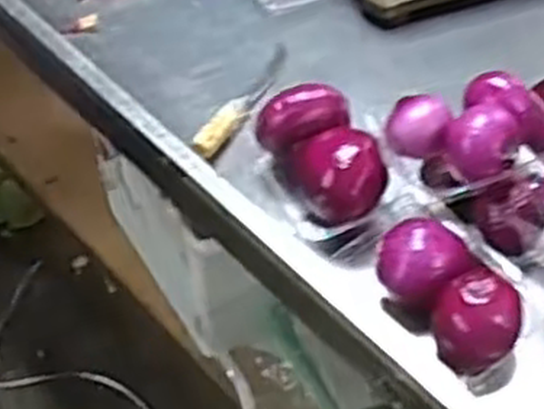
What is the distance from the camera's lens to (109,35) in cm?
96.8

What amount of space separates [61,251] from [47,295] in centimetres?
9.3

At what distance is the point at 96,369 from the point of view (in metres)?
1.429

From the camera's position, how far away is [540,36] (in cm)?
99.4

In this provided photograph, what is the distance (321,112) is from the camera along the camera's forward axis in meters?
0.804

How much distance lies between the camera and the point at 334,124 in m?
0.815

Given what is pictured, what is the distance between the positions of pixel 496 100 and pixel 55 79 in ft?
1.500

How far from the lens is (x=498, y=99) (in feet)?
2.494

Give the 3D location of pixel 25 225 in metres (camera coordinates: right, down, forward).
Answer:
(-0.408, 0.034, 1.608)

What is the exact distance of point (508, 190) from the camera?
0.770m

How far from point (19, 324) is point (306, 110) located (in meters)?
0.810

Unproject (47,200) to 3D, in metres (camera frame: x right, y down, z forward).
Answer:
(-0.284, -0.006, 1.223)

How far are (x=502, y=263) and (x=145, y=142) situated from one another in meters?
0.345

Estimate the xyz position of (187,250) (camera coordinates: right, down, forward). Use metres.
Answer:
(-0.084, 0.046, 0.965)

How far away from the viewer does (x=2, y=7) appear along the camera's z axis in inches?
38.15

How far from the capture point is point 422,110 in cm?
73.8
